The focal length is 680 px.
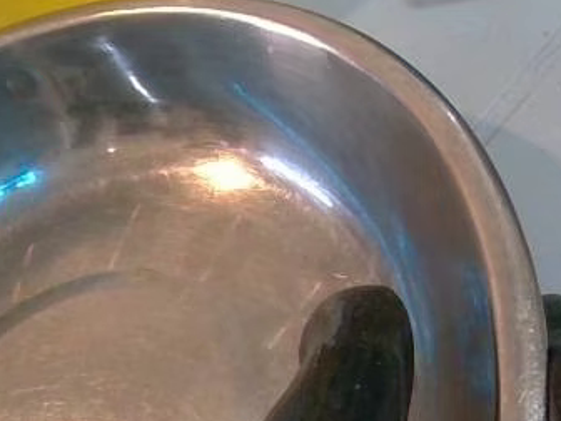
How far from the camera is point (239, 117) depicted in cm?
14.6

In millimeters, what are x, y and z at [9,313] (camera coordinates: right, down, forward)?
(-61, 24, 162)

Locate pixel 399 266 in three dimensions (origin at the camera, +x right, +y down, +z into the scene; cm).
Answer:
(2.2, 1.0, 12.1)

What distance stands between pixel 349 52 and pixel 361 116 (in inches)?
0.42

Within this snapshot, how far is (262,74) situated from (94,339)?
0.216 ft

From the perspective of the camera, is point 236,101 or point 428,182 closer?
point 428,182

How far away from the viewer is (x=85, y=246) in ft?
0.537

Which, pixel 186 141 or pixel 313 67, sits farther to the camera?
pixel 186 141

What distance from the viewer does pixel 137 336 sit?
0.144 m

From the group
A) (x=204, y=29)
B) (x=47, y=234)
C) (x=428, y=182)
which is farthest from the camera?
(x=47, y=234)

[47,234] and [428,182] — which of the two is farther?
[47,234]

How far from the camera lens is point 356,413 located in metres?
0.066

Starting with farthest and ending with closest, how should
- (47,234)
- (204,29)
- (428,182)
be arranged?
(47,234)
(204,29)
(428,182)

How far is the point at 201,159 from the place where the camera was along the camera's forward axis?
15.8 cm

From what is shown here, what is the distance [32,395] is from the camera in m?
0.145

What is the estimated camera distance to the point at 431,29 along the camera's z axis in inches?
6.84

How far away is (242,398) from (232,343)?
12 mm

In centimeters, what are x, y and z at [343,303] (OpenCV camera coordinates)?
(0.8, 1.2, 8.8)

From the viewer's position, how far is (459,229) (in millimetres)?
92

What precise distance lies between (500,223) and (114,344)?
0.091 metres

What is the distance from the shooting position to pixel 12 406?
145 mm
